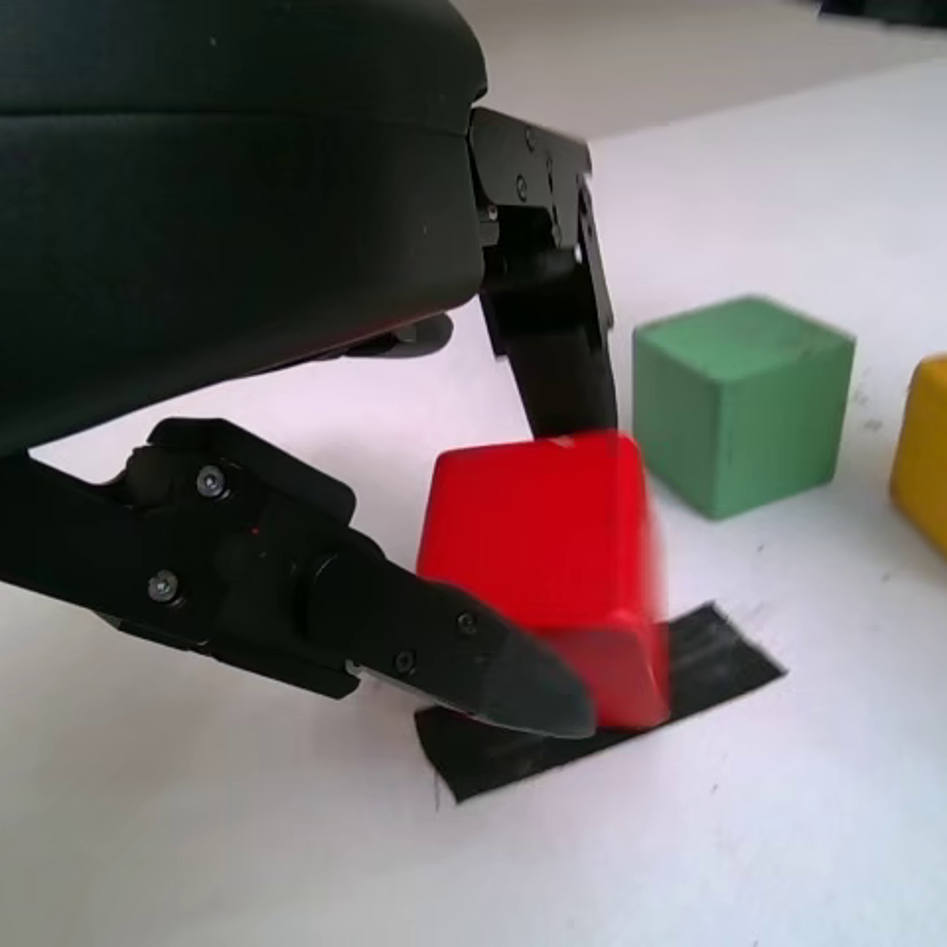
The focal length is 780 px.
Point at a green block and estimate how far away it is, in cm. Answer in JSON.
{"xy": [742, 379], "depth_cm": 18.0}
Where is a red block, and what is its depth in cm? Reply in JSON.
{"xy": [581, 592], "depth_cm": 13.1}
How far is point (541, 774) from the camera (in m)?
0.159
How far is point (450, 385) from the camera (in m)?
0.263
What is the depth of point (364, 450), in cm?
24.3
